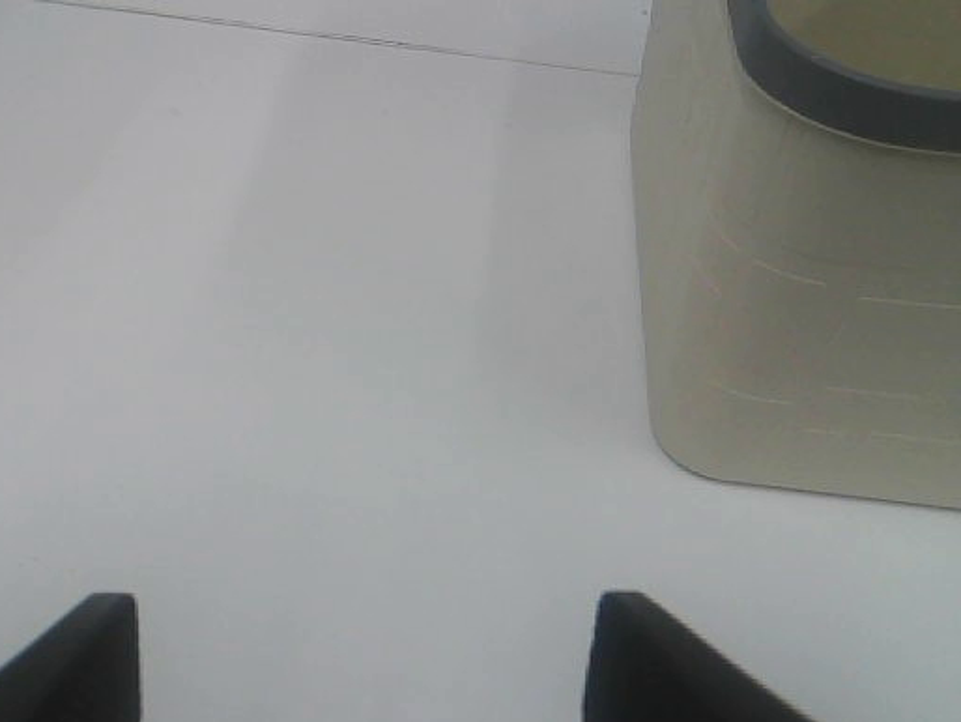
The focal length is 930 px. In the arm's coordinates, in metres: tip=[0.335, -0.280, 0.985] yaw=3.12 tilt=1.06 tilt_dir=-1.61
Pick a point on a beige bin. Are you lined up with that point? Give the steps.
Beige bin: at (812, 281)
Going straight down, the gripper lands: below the picture
Gap right in the picture ≈ 0.166 m
Gap up in the picture ≈ 0.195 m
Picture right, in the arm's axes = (cos(yaw), sin(yaw)) = (cos(3.12), sin(3.12)) = (-1.000, 0.022)
Picture up, in the arm's axes = (-sin(yaw), cos(yaw)) = (-0.022, -1.000)
Move = gap right × picture right + gap up × picture up = 0.166 × (-1.000, 0.022) + 0.195 × (-0.022, -1.000) = (-0.170, -0.191) m
Goal = tip + move = (0.335, -0.280) + (-0.170, -0.191) = (0.165, -0.471) m
Length of the move = √((-0.170)² + (-0.191)²) = 0.256 m
Lined up (within 0.02 m)? 0.256 ≥ 0.02, so no
